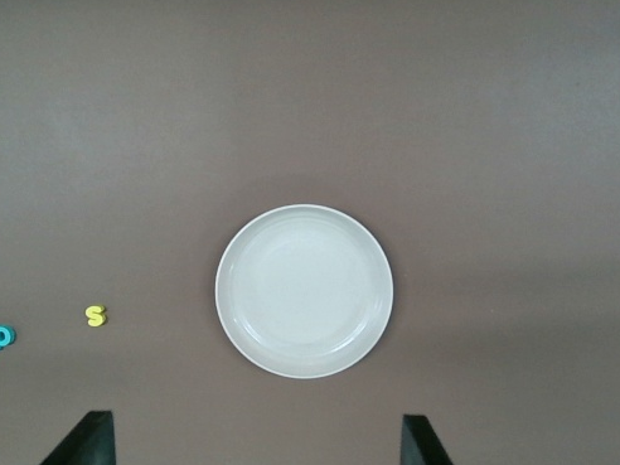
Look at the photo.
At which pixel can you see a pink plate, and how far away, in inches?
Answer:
The camera can't see the pink plate from here.
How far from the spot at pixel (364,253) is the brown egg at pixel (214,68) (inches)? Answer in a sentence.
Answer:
I can't find the brown egg in this picture.
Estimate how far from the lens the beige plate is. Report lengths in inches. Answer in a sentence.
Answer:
The beige plate sits about 22.0 inches away.
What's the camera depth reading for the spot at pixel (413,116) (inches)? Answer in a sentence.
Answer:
That's 21.4 inches.
